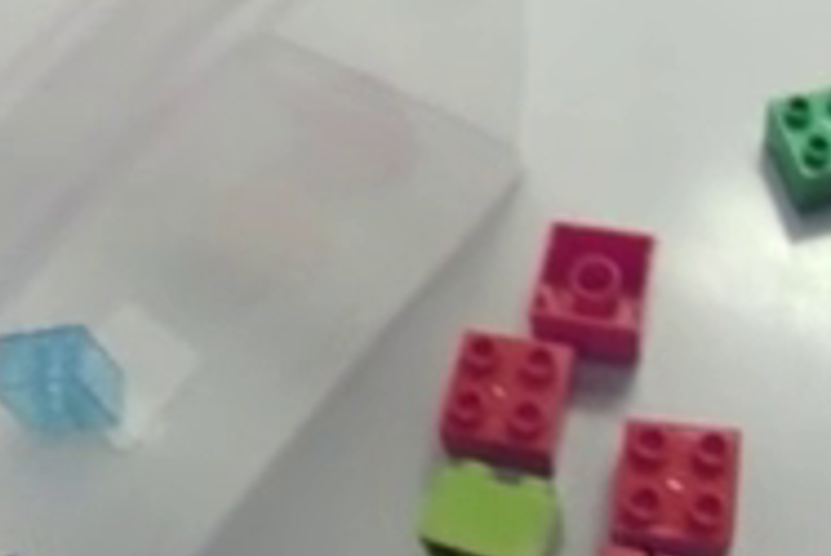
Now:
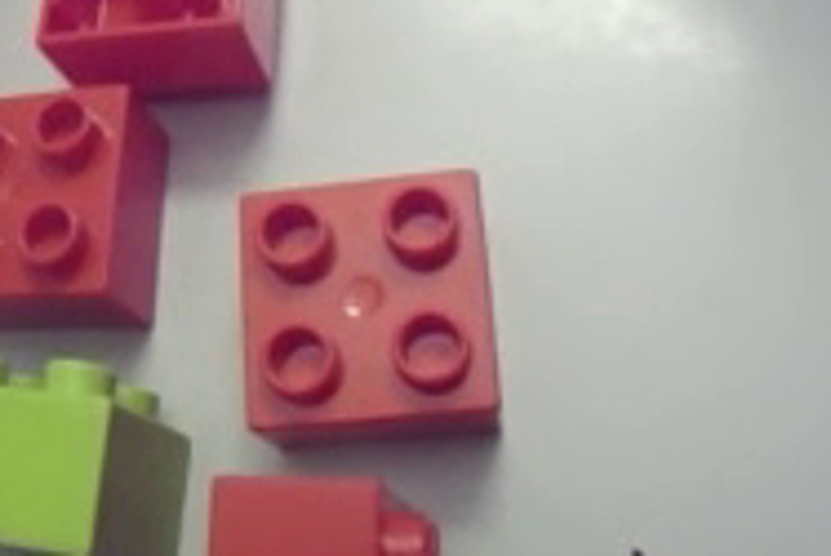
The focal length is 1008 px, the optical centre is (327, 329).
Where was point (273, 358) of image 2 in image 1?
[632, 500]
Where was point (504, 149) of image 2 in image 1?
[759, 419]
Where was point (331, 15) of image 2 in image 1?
[676, 328]
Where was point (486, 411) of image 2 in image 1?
[725, 546]
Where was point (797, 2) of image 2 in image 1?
out of view
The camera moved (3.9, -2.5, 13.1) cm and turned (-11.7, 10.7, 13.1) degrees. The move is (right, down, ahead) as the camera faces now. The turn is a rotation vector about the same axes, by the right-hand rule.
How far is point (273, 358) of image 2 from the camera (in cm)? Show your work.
In image 1: (632, 500)
Lens distortion: too large to triangulate
Depth ≈ 12.4 cm
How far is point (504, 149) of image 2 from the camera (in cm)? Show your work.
In image 1: (759, 419)
Lens distortion: too large to triangulate
Depth ≈ 14.7 cm
